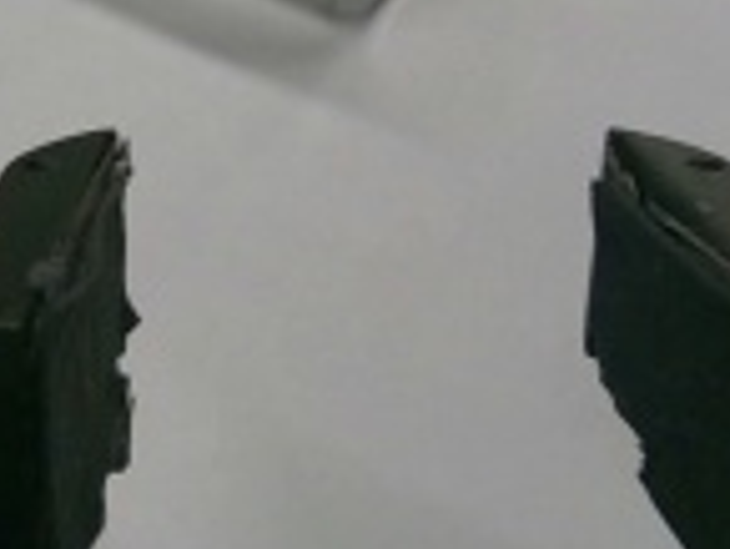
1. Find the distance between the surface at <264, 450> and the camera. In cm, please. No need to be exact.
18 cm
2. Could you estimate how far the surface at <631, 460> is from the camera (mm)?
174 mm
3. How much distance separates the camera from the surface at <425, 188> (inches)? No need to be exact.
8 in
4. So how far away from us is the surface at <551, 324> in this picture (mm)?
185 mm
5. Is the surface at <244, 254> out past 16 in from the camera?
Nope
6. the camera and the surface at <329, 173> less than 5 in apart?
Nope
